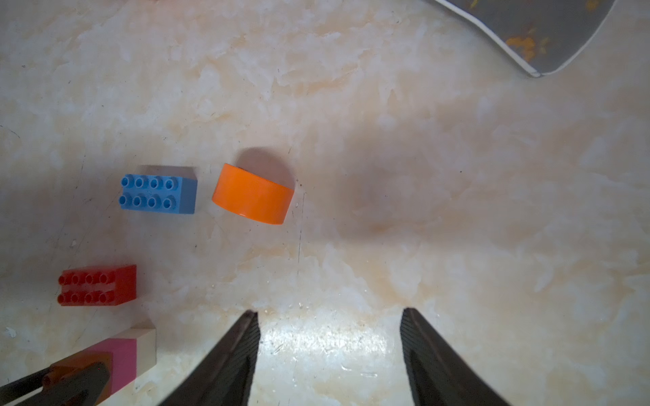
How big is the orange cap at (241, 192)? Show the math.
Actual span ≈ 6.1 cm
Edge pixels: (217, 183), (287, 210)
Apparent span = √((287 - 217)² + (210 - 183)²) = 75 px
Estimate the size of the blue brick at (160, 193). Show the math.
Actual span ≈ 7.0 cm
Edge pixels: (122, 191), (195, 196)
Apparent span = √((195 - 122)² + (196 - 191)²) = 73 px
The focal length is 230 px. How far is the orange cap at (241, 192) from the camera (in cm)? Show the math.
Depth = focal length × actual span / apparent span = 230 × 6.1 / 75 = 18.7 cm
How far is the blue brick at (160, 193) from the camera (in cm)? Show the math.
Depth = focal length × actual span / apparent span = 230 × 7.0 / 73 = 22.1 cm
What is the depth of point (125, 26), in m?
0.26
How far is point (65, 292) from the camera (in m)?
0.22
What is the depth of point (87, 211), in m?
0.25
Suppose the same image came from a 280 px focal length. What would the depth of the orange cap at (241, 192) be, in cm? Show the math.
Depth = focal length × actual span / apparent span = 280 × 6.1 / 75 = 22.8 cm
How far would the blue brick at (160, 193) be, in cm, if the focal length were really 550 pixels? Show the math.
Depth = focal length × actual span / apparent span = 550 × 7.0 / 73 = 52.7 cm
